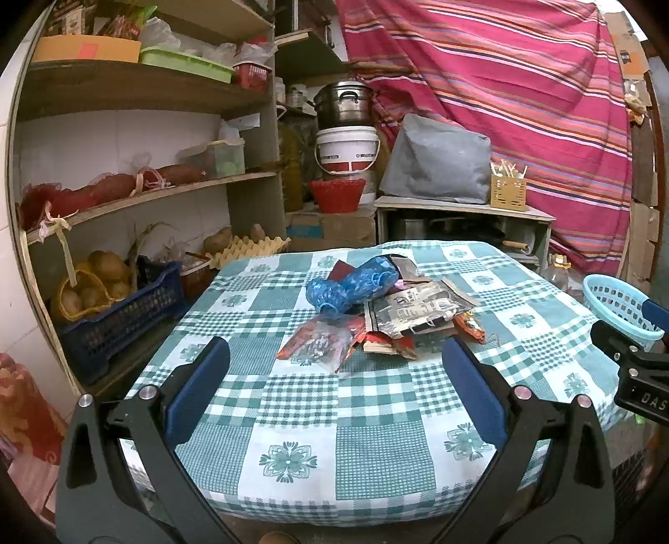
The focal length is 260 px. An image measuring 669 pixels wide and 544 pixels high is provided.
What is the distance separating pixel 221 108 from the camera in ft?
2.517

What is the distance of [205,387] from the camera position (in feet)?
0.263

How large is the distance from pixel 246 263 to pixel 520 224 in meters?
1.074

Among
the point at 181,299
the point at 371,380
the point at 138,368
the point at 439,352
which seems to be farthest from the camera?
the point at 181,299

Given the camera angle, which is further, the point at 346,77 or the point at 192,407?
the point at 346,77

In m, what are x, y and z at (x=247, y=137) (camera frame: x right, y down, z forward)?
(-0.338, -0.501, 0.873)

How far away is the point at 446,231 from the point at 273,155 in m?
0.867

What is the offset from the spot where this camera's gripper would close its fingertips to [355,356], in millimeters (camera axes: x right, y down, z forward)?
(26, 75, 169)

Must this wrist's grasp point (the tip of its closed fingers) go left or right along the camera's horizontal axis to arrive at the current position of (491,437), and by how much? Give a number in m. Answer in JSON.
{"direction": "right", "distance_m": 0.050}

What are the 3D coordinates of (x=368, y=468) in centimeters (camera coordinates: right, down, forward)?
(2.7, 16.3, 16.0)

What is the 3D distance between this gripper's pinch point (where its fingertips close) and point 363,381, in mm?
159

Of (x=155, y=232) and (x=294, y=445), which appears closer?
(x=294, y=445)

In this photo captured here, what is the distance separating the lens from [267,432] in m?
0.199

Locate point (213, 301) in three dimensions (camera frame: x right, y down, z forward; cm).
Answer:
(-22.9, 6.6, 45.1)

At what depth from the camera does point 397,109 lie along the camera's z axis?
1.163 meters

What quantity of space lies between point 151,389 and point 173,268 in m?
0.536

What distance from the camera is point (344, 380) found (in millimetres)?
262

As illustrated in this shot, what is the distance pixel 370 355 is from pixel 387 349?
4.1 centimetres

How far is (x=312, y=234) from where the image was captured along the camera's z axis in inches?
38.58

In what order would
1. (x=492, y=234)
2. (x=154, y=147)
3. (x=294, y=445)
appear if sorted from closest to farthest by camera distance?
1. (x=294, y=445)
2. (x=154, y=147)
3. (x=492, y=234)

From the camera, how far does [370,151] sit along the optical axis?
110.7 cm

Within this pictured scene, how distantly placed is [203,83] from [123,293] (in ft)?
1.851

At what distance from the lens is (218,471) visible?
0.498 ft

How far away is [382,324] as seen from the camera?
27.2 cm

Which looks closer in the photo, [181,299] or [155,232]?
[181,299]

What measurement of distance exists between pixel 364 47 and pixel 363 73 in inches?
7.07

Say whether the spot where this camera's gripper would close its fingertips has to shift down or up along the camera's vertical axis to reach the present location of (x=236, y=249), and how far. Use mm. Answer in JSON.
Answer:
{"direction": "up", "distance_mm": 95}
